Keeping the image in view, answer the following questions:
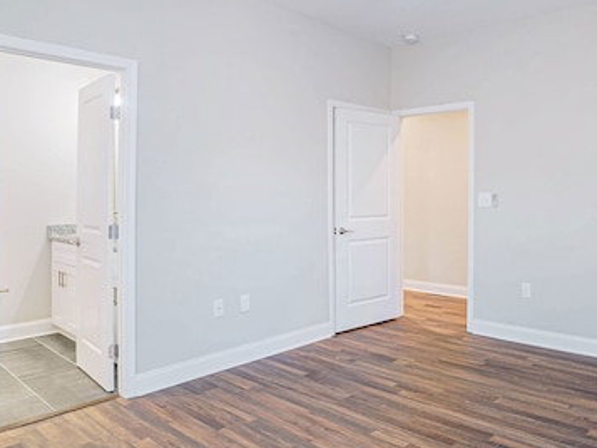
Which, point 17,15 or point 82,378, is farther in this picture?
point 82,378

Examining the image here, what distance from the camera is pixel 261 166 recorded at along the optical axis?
161 inches

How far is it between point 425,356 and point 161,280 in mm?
2056

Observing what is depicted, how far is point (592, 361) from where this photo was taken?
3.59m

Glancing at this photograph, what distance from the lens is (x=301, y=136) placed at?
4.34 meters

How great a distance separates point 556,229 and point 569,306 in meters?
0.64

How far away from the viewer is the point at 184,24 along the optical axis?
3.56 meters

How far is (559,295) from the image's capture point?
3894mm

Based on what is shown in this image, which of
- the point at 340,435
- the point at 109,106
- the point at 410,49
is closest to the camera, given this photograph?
the point at 340,435

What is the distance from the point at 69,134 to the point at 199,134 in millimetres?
2254

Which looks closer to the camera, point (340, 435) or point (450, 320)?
point (340, 435)

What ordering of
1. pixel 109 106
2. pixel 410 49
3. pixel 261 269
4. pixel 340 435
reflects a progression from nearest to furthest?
pixel 340 435 → pixel 109 106 → pixel 261 269 → pixel 410 49

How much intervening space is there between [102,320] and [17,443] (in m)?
0.86

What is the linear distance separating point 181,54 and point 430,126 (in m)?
3.86

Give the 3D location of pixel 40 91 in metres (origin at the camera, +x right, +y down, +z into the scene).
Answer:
(-2.38, -1.28, 5.14)

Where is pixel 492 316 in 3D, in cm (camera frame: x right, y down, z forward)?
(177, 85, 436)

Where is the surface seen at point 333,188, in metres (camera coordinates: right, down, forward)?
(0.34, -0.34, 4.61)

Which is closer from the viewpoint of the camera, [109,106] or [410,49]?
[109,106]

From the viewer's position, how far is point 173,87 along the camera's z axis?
3.54 metres

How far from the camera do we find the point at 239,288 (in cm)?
397

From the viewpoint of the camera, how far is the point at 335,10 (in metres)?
4.07

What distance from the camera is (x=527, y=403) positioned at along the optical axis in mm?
2940

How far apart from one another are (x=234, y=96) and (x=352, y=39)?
1.49 metres
